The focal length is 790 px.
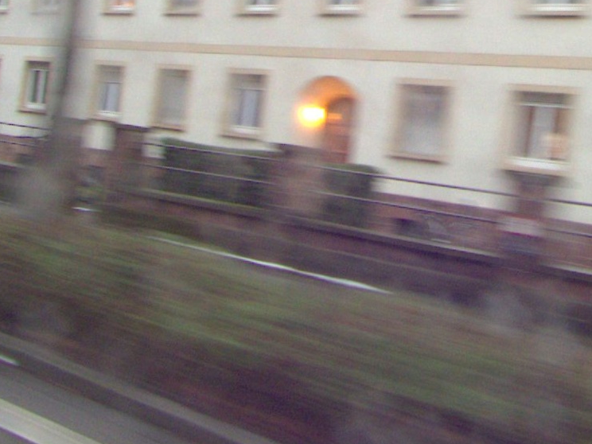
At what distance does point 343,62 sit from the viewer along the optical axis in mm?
17965

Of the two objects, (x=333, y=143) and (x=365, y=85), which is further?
(x=333, y=143)

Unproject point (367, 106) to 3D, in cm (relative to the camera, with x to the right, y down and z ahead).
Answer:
(162, -249, 1749)

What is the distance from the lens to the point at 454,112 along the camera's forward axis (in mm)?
16000

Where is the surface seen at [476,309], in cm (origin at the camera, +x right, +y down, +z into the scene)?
(207, 97, 887)

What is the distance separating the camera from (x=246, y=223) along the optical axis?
1137 cm

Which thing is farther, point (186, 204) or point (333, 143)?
point (333, 143)

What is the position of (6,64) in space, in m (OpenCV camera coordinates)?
(-9.19, -4.97, 27.04)

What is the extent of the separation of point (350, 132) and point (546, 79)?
5.41 meters

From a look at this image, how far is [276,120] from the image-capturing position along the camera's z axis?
19264mm

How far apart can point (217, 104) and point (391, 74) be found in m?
5.41

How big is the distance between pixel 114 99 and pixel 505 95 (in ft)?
41.3

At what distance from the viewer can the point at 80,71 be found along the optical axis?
22.8 feet

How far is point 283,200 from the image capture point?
35.9ft

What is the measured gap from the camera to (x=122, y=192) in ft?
42.7

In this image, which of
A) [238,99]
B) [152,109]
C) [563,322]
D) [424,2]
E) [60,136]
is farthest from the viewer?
[152,109]

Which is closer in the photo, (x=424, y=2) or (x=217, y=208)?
(x=217, y=208)

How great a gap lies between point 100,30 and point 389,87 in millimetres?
10579

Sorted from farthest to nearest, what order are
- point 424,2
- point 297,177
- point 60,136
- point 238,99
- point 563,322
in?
point 238,99, point 424,2, point 297,177, point 563,322, point 60,136

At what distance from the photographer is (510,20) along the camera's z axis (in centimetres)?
1523

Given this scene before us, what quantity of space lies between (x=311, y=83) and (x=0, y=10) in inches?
560

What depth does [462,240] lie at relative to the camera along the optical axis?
15.8 m

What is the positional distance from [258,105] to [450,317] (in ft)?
39.4
